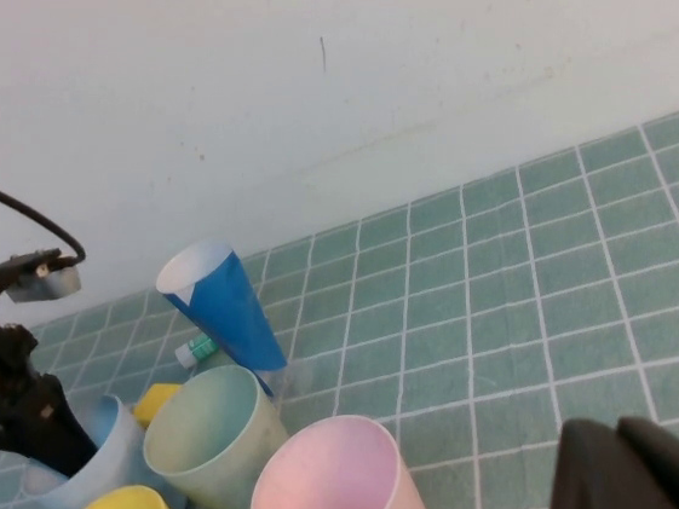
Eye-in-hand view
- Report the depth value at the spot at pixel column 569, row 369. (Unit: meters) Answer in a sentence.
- The spot at pixel column 569, row 369 sits 0.45 m from the camera.
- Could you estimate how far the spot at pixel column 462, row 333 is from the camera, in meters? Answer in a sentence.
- The spot at pixel column 462, row 333 is at a depth of 0.52 m.
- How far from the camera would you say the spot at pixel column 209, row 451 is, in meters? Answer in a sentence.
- The spot at pixel column 209, row 451 is at a depth of 0.46 m.
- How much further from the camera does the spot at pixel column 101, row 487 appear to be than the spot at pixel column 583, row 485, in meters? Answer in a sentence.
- The extra depth of the spot at pixel column 101, row 487 over the spot at pixel column 583, row 485 is 0.36 m.
